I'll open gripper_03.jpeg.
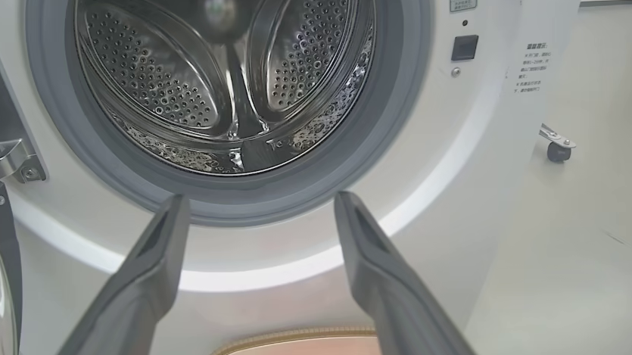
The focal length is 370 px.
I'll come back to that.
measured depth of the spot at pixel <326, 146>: 0.393 meters
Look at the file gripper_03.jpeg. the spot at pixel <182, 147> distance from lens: 0.367 meters
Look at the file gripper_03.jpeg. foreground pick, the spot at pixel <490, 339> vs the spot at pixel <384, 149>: the spot at pixel <384, 149>
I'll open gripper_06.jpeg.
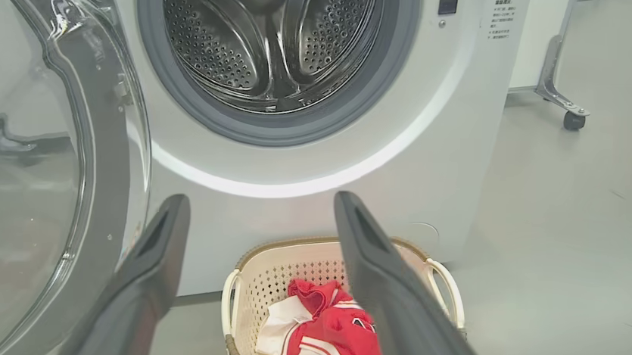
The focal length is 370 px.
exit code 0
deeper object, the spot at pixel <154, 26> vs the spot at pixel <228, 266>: the spot at pixel <228, 266>
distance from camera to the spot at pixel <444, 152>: 0.565 meters
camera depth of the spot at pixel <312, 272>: 0.624 meters
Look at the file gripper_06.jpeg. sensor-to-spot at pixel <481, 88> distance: 0.510 meters
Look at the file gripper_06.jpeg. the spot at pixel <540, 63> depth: 1.216 meters
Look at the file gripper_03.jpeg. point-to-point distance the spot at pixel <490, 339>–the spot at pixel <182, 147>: 0.659 meters
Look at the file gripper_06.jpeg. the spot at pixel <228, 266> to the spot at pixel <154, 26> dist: 0.379 meters
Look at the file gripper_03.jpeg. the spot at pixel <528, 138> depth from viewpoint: 0.396 meters
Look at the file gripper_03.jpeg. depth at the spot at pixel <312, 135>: 0.397 meters
